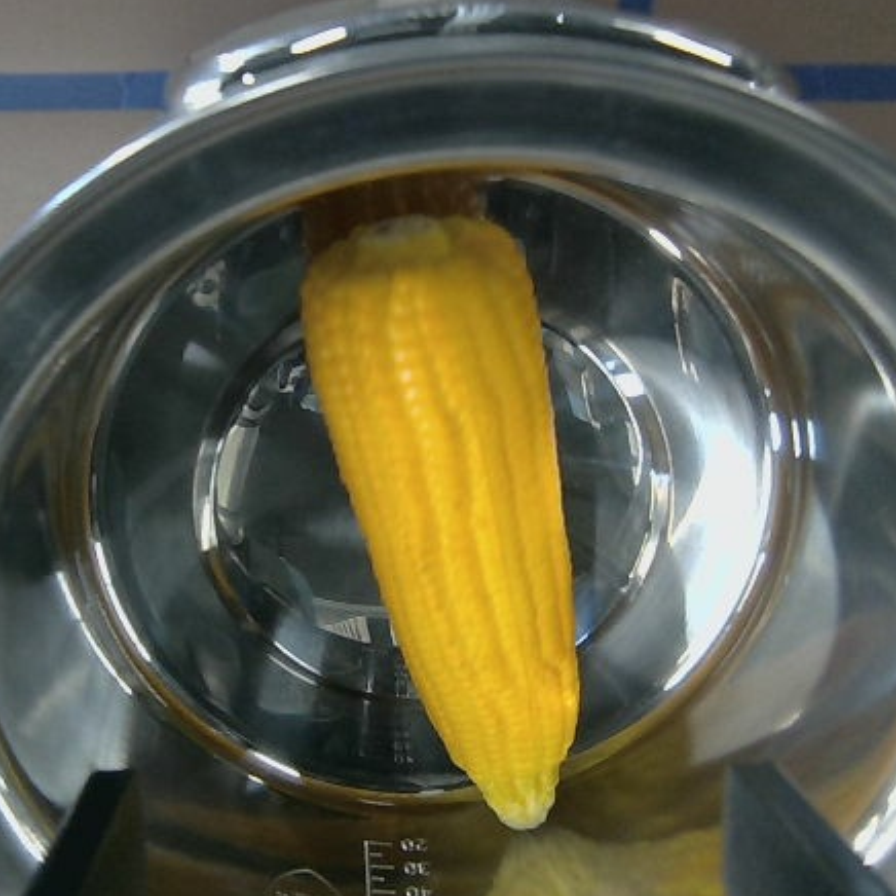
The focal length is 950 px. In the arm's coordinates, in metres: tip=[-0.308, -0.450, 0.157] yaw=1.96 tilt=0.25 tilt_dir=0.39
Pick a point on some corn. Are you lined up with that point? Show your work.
Corn: at (420, 305)
Going straight down, the gripper lands at: (401, 580)
Gap right in the image ≈ 0.003 m
Gap up in the image ≈ 0.069 m
Image right, in the arm's axes = (cos(yaw), sin(yaw)) = (cos(1.96), sin(1.96)) = (-0.379, 0.925)
Image up, in the arm's axes = (-sin(yaw), cos(yaw)) = (-0.925, -0.379)
Move = gap right × image right + gap up × image up = 0.003 × (-0.379, 0.925) + 0.069 × (-0.925, -0.379) = (-0.065, -0.023) m
New position = tip + move = (-0.308, -0.450) + (-0.065, -0.023) = (-0.373, -0.473) m
Distance to move = √((-0.065)² + (-0.023)²) = 0.069 m
Lined up (within 0.02 m)? 0.069 ≥ 0.02, so no
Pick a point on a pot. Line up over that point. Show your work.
Pot: at (105, 566)
Going straight down, the gripper lands at: (401, 580)
Gap right in the image ≈ -0.077 m
Gap up in the image ≈ -0.006 m
Image right, in the arm's axes = (cos(yaw), sin(yaw)) = (cos(1.96), sin(1.96)) = (-0.379, 0.925)
Image up, in the arm's axes = (-sin(yaw), cos(yaw)) = (-0.925, -0.379)
Move = gap right × image right + gap up × image up = -0.077 × (-0.379, 0.925) + (-0.006) × (-0.925, -0.379) = (0.035, -0.069) m
New position = tip + move = (-0.308, -0.450) + (0.035, -0.069) = (-0.273, -0.519) m
Distance to move = √(0.035² + (-0.069)²) = 0.077 m
Lined up already (within 0.02 m)? 0.077 ≥ 0.02, so no
